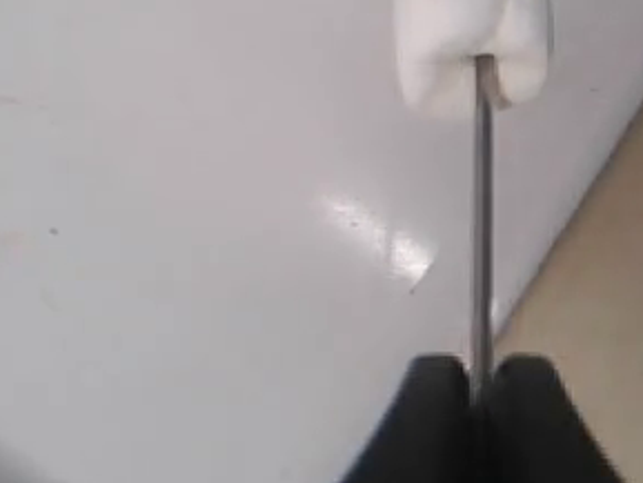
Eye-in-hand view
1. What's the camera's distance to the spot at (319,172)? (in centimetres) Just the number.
23.9
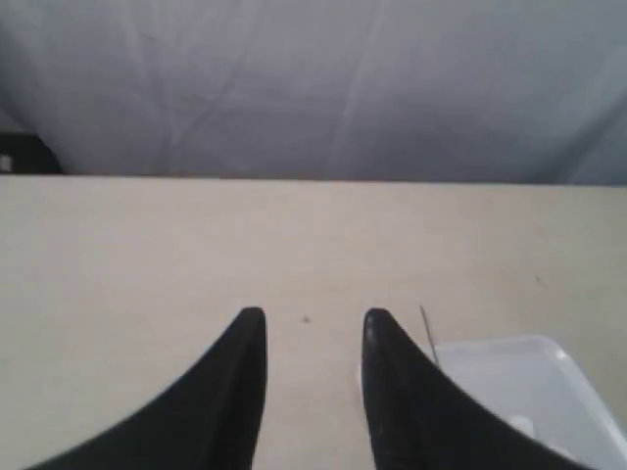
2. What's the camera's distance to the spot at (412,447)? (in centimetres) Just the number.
7.0
